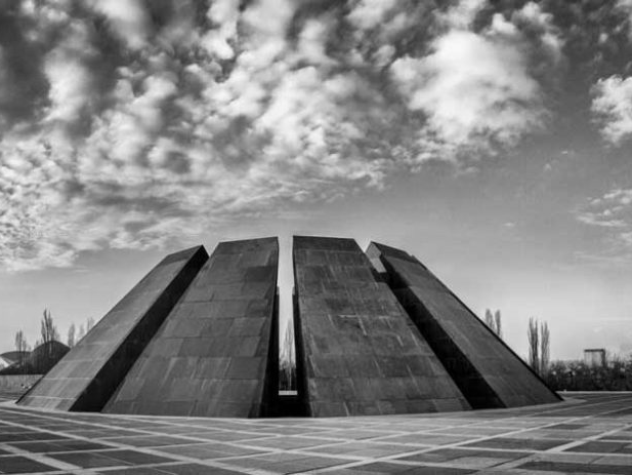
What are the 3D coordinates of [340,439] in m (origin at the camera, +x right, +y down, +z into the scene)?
(0.52, 4.28, 12.91)

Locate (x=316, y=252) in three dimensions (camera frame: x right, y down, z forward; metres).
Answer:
(-0.01, 0.64, 25.14)

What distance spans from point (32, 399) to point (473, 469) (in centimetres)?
2001

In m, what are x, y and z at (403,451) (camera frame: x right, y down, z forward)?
(1.56, 3.85, 11.00)

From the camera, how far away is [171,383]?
20.1 metres

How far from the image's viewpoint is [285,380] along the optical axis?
145 feet

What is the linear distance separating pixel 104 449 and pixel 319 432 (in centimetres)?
512

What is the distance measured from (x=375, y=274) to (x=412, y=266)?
135 inches

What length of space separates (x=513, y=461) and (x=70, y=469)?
688cm

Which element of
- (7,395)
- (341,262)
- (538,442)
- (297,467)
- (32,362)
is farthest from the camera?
(32,362)

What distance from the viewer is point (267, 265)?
2389 cm

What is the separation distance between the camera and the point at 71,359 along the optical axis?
2446 cm

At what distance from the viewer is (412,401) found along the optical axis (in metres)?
19.6

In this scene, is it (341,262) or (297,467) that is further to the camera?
(341,262)

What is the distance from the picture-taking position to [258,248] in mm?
25193

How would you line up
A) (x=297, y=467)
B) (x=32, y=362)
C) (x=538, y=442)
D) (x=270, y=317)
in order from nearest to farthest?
(x=297, y=467), (x=538, y=442), (x=270, y=317), (x=32, y=362)

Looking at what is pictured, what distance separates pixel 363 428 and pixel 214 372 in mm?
6517

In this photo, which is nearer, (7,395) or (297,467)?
(297,467)

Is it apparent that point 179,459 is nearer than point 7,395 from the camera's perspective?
Yes

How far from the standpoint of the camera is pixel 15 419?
58.7ft

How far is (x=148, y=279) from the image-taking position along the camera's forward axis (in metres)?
27.6

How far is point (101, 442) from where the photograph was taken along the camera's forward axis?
1229 cm

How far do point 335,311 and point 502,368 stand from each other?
6.78 m
